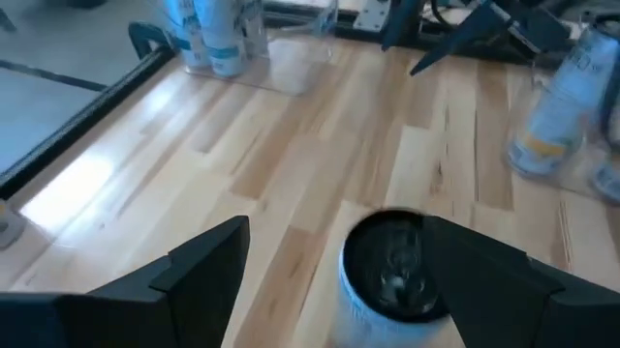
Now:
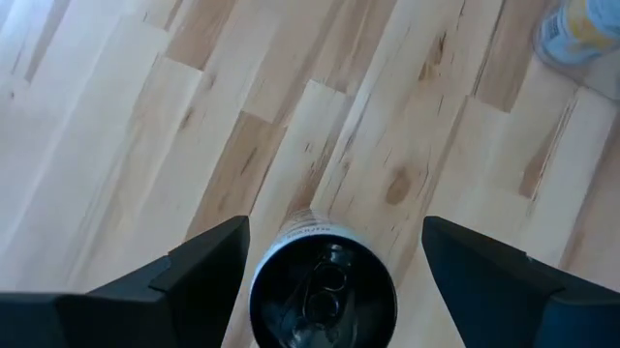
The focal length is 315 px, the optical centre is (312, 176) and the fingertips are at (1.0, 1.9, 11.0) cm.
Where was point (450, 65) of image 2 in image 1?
[451, 184]
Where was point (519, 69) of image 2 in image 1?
[505, 182]
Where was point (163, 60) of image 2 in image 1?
[227, 194]
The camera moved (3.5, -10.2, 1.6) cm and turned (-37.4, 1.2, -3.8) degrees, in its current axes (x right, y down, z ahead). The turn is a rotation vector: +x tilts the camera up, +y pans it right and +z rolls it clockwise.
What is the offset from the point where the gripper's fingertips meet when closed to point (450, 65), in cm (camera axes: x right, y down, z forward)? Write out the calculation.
Same point in image 1: (451, 184)
Lens distortion: small
Corrected for the turn = (451, 184) rotated by (37.4, -1.2, 3.8) degrees = (479, -38)
Parallax in y = -38 - 65 = -103 px
Pixels from centre = -38 - 176 = -214 px
Depth = (focal length · move down - pixels from centre · move ahead) / parallax = (315 · (-10.2) - (-214) · 1.6) / (-103) = (-3213 - (-342.4)) / (-103) = -2870.6 / (-103) = 27.9 cm
Right of the camera ≈ 12.4 cm
Down from the camera ≈ -10.0 cm
Offset = (right, down, depth) - fingertips = (12.4, -10.0, 27.9) - (1.0, 1.9, 11.0) = (11.4, -11.9, 16.9) cm
Between the fingers? no
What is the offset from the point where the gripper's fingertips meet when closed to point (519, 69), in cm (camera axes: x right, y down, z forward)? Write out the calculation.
Same point in image 1: (505, 182)
Lens distortion: small
Corrected for the turn = (505, 182) rotated by (37.4, -1.2, 3.8) degrees = (544, -36)
Parallax in y = -36 - 69 = -105 px
Pixels from centre = -36 - 176 = -212 px
Depth = (focal length · move down - pixels from centre · move ahead) / parallax = (315 · (-10.2) - (-212) · 1.6) / (-105) = (-3213 - (-339.2)) / (-105) = -2873.8 / (-105) = 27.4 cm
Right of the camera ≈ 18.4 cm
Down from the camera ≈ -9.4 cm
Offset = (right, down, depth) - fingertips = (18.4, -9.4, 27.4) - (1.0, 1.9, 11.0) = (17.4, -11.3, 16.4) cm
Between the fingers? no
